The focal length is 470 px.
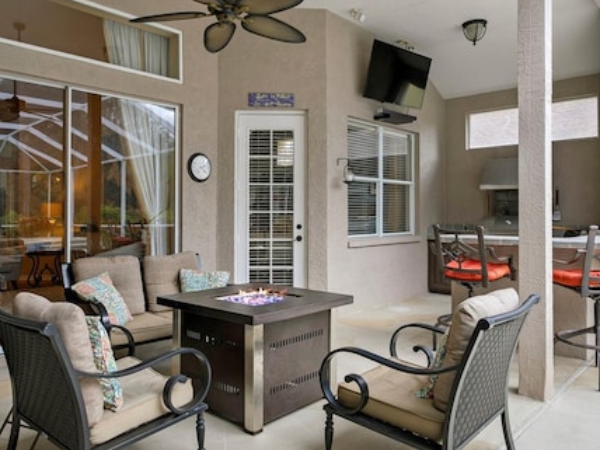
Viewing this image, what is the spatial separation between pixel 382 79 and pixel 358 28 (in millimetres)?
717

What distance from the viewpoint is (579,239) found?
389 centimetres

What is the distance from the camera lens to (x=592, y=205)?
250 inches

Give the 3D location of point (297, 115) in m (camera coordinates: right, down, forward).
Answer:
(-0.03, -1.33, 5.62)

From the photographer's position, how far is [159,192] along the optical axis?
512 cm

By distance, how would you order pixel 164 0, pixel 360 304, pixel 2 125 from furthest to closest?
pixel 360 304
pixel 164 0
pixel 2 125

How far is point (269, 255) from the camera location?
5.67m

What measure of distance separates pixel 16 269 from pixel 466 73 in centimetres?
644

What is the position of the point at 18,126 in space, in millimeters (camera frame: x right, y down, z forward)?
(-2466, -863, 4047)

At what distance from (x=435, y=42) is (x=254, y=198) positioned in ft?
11.4

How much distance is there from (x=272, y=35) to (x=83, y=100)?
233 cm

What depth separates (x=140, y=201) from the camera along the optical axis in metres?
4.96

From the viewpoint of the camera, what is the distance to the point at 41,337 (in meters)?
1.86

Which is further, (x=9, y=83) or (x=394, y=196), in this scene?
(x=394, y=196)

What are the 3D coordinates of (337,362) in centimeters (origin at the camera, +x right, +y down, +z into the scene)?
(29, 108, 373)

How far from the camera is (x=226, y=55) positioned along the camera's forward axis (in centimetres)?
550

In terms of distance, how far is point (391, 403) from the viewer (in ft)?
7.27

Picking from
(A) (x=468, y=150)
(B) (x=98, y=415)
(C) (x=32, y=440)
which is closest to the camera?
(B) (x=98, y=415)

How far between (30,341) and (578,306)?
409 centimetres

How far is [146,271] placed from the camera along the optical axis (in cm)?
411

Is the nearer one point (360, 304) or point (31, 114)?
point (31, 114)

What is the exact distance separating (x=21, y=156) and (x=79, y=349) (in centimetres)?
283

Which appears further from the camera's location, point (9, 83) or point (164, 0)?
point (164, 0)
